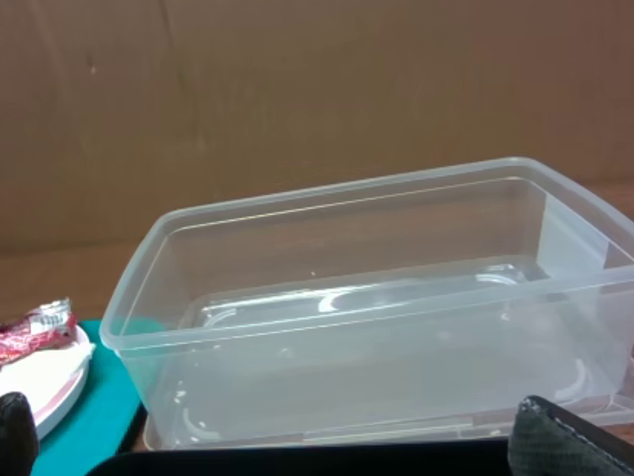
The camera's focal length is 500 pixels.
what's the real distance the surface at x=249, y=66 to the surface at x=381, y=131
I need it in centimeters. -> About 16.9 cm.
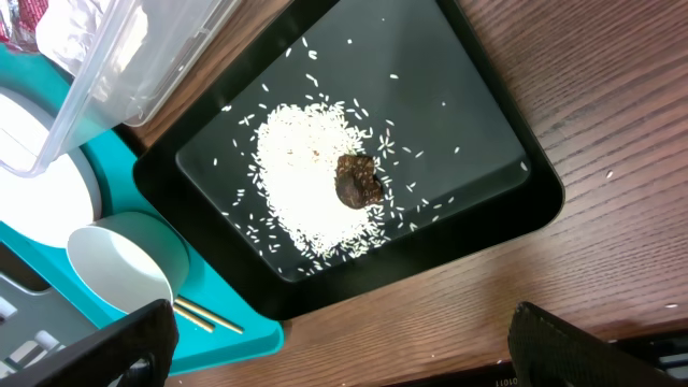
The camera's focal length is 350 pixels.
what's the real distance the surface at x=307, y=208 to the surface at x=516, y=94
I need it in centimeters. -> About 17.7 cm.
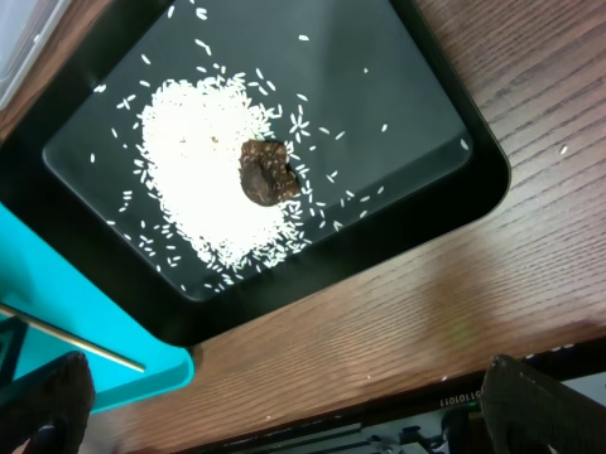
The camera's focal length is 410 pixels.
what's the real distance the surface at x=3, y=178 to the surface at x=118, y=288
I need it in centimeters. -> About 10.7 cm.
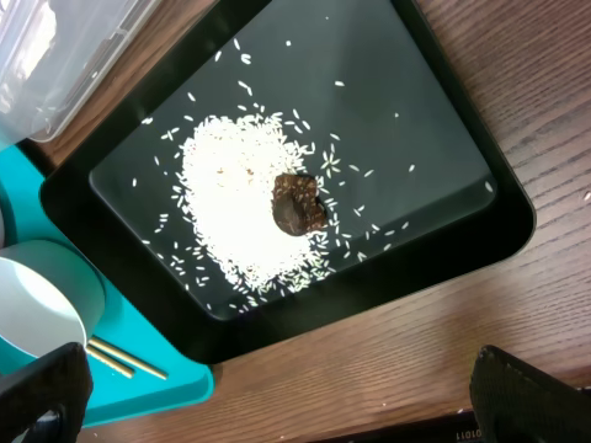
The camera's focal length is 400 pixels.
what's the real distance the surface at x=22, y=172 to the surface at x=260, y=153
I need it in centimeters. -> About 21.2 cm.
